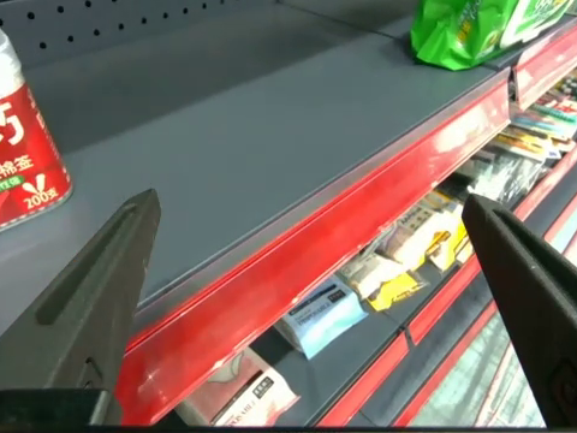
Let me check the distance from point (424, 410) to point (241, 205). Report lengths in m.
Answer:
0.971 metres or so.
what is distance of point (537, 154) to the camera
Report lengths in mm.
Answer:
916 millimetres, roughly.
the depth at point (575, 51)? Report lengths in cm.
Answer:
Depth: 42.7 centimetres.
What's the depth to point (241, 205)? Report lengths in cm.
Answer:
Its depth is about 21.9 centimetres.
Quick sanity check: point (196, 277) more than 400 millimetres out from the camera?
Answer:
no
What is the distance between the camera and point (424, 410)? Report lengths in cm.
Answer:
That's 97.3 centimetres.
